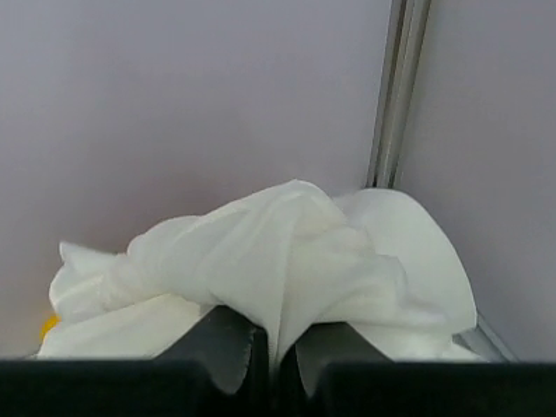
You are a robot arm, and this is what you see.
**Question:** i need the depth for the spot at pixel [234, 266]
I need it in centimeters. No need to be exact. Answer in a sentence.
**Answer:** Along the camera's viewing axis, the spot at pixel [234, 266] is 11 centimeters out.

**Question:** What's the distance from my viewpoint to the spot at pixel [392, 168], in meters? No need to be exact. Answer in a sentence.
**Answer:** The spot at pixel [392, 168] sits 0.67 meters from the camera.

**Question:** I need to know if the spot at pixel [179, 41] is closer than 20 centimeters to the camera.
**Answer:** nope

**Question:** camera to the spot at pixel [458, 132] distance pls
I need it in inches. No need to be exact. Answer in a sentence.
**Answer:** Looking through the camera, the spot at pixel [458, 132] is about 21 inches away.

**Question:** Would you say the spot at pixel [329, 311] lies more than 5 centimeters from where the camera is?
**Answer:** yep

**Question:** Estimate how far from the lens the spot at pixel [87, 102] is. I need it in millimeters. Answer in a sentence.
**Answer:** The estimated depth of the spot at pixel [87, 102] from the camera is 402 millimeters.

